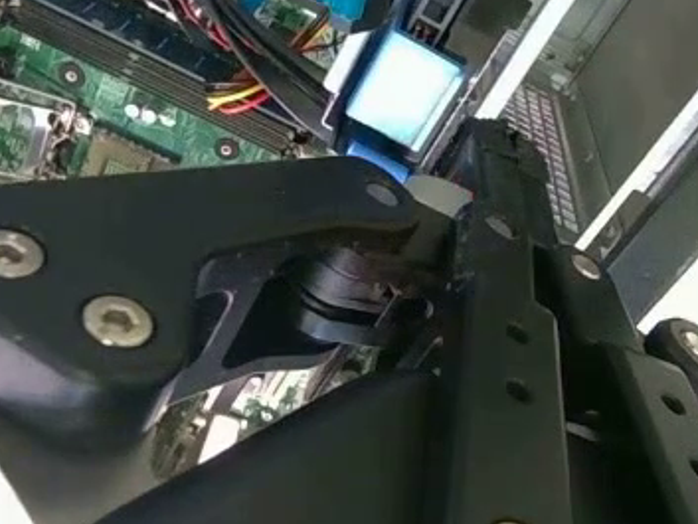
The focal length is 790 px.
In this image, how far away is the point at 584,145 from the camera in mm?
292

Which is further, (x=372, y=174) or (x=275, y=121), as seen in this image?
(x=275, y=121)

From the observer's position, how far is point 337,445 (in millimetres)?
75

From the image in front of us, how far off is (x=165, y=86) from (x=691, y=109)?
0.779 ft

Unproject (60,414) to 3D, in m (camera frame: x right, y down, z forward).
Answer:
(-0.024, 0.012, 0.069)

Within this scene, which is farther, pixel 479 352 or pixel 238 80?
pixel 238 80

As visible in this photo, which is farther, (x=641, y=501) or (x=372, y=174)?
(x=372, y=174)

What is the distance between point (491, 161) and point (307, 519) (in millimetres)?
94

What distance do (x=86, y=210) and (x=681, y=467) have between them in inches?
2.65

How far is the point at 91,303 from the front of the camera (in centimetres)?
7.3

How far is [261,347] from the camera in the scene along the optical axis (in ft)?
0.354

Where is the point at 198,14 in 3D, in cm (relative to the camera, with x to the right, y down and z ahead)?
(-5.4, -9.0, 28.9)

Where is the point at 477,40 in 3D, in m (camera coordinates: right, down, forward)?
(0.032, -0.056, 0.193)

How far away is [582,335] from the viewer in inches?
4.22

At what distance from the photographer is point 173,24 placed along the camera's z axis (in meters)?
0.335

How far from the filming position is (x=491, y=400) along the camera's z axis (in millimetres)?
78

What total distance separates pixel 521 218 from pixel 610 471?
0.055 m

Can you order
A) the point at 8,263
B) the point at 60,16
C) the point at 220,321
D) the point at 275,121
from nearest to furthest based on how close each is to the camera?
the point at 8,263 → the point at 220,321 → the point at 60,16 → the point at 275,121

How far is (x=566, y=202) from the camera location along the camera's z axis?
25.8cm

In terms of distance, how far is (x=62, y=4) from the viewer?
0.316 metres

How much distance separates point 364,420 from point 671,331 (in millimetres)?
58

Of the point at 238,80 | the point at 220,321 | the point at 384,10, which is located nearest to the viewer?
the point at 220,321
